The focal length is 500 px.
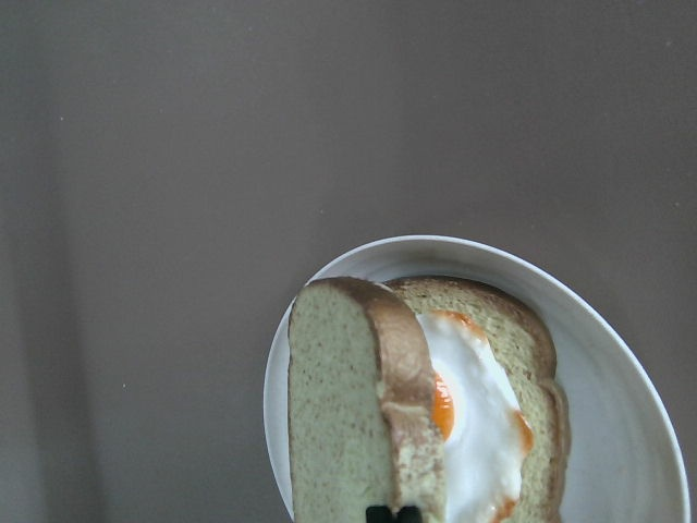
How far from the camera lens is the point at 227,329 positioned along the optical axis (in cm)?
33.8

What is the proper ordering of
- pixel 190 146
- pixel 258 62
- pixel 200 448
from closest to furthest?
pixel 258 62 < pixel 190 146 < pixel 200 448

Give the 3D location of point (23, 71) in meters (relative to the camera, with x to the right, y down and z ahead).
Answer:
(-0.301, -0.174, 0.462)

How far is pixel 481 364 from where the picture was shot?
20.3 centimetres

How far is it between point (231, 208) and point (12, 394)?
0.414 metres

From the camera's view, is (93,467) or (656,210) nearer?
(656,210)

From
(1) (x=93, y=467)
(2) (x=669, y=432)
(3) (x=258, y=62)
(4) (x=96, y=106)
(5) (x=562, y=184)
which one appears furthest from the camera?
(1) (x=93, y=467)

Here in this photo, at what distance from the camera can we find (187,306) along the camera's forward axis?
14.14 inches

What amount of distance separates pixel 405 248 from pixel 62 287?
1.212ft

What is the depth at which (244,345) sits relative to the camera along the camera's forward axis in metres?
0.330

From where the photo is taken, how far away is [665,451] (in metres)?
0.185

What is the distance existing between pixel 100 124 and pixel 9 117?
16.4cm

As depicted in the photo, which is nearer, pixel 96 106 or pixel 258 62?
pixel 258 62

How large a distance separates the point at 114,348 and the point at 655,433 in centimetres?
38.8

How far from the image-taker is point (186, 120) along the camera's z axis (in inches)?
13.33

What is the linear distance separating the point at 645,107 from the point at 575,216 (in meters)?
0.047

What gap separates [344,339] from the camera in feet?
0.499

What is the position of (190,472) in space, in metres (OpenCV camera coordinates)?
(-0.120, 0.160, 0.378)

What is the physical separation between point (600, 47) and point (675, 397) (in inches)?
5.45

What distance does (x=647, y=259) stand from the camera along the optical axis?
19.4 cm

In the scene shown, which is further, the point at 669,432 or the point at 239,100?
the point at 239,100

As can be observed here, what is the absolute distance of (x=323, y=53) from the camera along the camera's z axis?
0.269m

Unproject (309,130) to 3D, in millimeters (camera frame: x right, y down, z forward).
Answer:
(-22, -72, 280)
